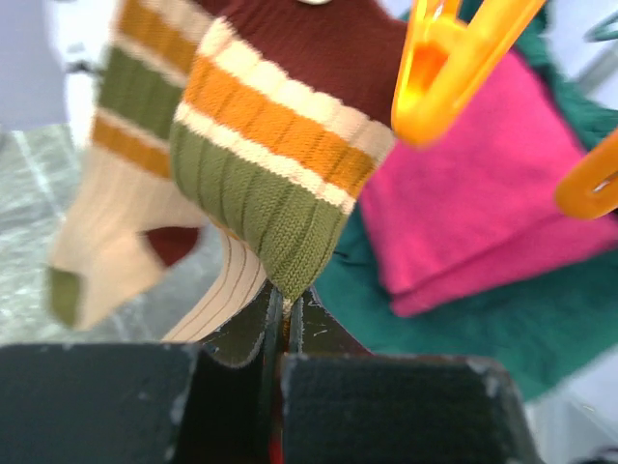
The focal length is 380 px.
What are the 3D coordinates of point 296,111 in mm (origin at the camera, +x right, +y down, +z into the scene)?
(-3, -38, 118)

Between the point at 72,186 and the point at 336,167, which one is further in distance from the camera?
the point at 72,186

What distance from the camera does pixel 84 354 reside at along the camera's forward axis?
33mm

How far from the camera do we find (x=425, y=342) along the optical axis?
0.434 m

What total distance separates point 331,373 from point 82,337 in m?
0.383

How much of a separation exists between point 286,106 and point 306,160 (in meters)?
0.019

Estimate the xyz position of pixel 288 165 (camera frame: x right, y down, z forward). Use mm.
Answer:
(-6, -21, 116)

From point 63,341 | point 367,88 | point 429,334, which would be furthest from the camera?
point 429,334

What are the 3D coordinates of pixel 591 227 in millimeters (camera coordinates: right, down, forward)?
(206, -5, 271)

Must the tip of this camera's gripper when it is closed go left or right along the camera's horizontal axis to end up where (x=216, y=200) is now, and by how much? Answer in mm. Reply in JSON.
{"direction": "left", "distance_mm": 25}

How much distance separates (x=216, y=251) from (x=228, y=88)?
0.374 metres

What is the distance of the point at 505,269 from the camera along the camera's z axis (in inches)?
12.59

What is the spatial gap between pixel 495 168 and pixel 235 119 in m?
0.278

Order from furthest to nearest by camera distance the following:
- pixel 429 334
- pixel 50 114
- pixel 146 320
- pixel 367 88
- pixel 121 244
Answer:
pixel 50 114 → pixel 429 334 → pixel 146 320 → pixel 121 244 → pixel 367 88

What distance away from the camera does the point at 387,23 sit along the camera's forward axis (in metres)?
0.115

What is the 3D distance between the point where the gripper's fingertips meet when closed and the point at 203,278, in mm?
319

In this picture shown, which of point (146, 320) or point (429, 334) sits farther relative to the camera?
point (429, 334)

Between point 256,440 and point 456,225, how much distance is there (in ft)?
1.052

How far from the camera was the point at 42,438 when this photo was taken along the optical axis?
2.9cm

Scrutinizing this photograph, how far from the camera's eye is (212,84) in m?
0.124

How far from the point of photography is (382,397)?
3.1cm

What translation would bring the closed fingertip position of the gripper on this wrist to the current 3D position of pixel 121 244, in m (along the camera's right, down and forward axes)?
(-0.084, -0.013, 0.033)

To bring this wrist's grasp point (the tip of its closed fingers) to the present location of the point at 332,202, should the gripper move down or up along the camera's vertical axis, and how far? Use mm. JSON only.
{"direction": "up", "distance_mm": 27}

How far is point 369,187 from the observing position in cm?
46.3

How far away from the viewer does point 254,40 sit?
122mm

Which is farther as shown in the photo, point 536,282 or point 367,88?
point 536,282

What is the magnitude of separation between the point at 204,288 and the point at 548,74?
0.400m
